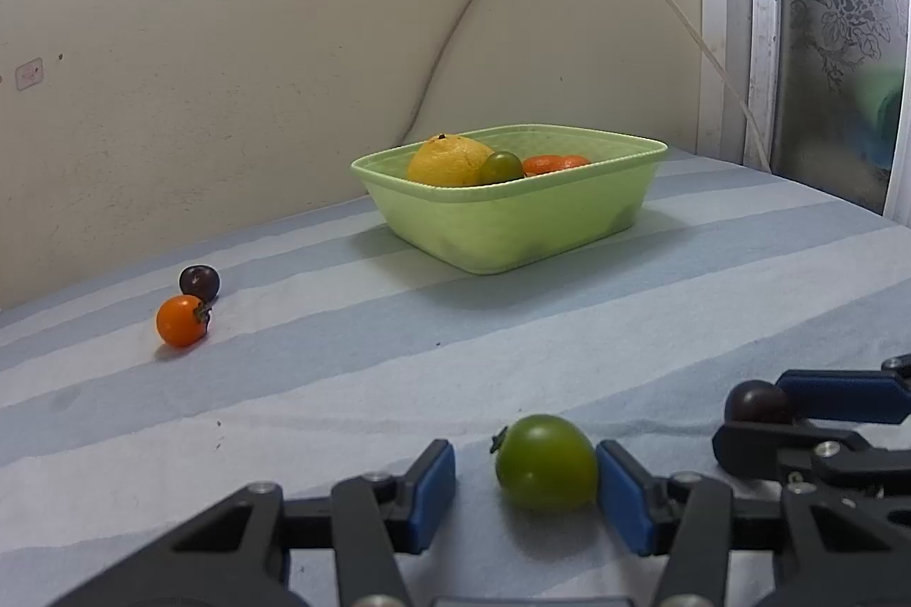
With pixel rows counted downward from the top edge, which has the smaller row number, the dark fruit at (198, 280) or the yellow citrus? The yellow citrus.
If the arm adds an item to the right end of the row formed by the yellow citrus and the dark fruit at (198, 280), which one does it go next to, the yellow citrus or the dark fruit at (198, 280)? The yellow citrus.
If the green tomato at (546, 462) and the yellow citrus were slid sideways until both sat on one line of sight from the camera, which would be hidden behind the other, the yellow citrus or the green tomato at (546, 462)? The yellow citrus.
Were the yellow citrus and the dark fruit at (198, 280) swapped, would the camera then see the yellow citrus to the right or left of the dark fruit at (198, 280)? Left.
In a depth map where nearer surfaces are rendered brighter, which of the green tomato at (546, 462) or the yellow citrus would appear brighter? The green tomato.
